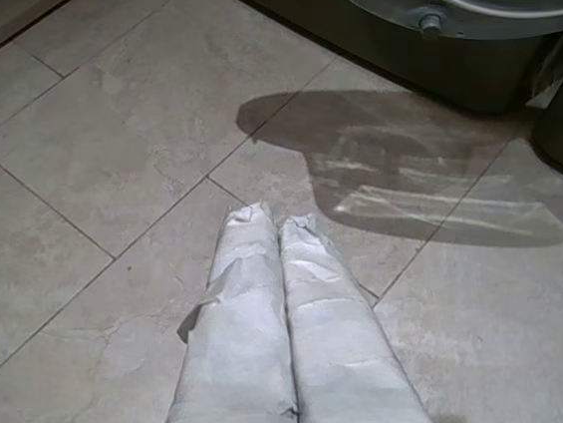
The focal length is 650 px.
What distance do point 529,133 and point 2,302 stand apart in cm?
90.3

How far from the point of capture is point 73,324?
2.872 ft

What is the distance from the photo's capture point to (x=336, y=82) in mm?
1188

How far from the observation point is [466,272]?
989 mm

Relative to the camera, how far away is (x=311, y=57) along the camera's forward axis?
1.22 metres

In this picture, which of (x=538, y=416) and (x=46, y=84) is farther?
(x=46, y=84)

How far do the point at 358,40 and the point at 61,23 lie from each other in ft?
1.82

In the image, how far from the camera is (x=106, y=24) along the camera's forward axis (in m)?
1.22

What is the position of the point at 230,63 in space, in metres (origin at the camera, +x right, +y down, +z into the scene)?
(-0.097, -0.267, 1.193)

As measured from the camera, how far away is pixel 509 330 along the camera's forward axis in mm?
940

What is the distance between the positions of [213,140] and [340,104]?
23.5cm

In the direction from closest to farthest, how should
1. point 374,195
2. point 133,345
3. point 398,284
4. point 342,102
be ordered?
point 133,345 → point 398,284 → point 374,195 → point 342,102

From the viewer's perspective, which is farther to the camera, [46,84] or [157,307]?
[46,84]

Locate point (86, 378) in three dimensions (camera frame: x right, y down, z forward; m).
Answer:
(-0.265, 0.225, 0.833)

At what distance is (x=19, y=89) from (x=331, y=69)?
55.9cm

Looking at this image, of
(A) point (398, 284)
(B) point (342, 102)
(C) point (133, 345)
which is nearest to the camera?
(C) point (133, 345)

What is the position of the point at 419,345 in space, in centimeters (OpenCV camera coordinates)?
(19.0, 19.0, 91.4)

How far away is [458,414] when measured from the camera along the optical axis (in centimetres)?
86.3

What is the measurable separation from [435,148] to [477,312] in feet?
1.00

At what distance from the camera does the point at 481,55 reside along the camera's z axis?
1.07 metres

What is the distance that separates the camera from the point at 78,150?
3.444 ft

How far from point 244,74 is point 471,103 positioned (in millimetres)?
395
